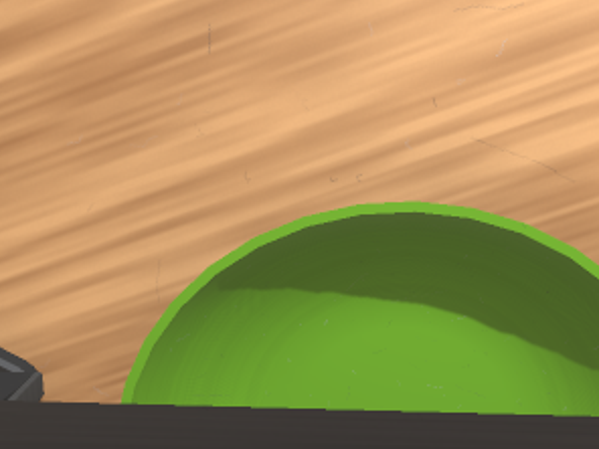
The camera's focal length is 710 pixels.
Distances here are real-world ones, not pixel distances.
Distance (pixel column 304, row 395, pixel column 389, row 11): 12.9 centimetres
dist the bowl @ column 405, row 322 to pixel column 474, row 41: 9.2 centimetres
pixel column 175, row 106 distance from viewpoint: 22.6 centimetres
